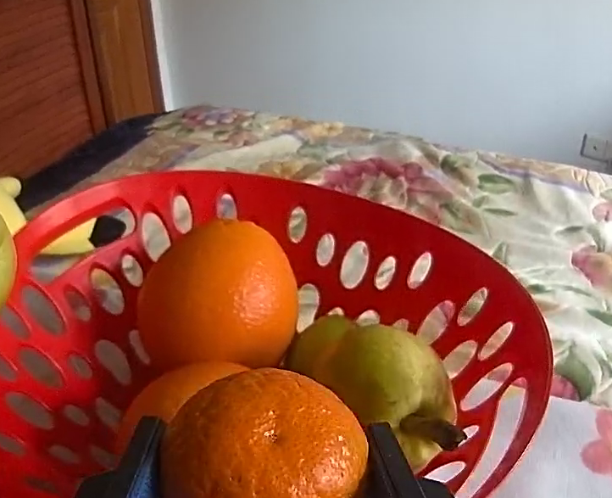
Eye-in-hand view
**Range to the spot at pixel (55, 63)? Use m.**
1.030

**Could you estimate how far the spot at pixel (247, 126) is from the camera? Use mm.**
1248

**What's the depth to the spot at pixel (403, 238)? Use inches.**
10.7

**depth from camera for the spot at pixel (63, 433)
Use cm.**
20.7

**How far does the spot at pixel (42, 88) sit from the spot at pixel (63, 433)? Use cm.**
102.9

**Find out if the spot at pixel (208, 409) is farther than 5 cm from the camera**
yes

